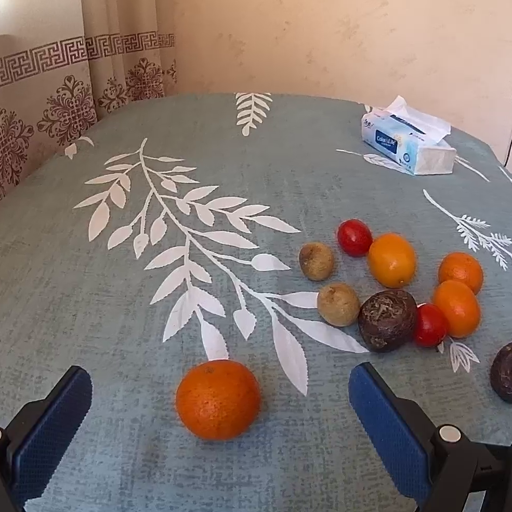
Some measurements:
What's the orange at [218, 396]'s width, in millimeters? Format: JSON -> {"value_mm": 37}
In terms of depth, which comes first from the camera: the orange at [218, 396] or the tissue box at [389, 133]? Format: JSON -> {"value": "orange"}
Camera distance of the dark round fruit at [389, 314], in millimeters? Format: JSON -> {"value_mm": 167}
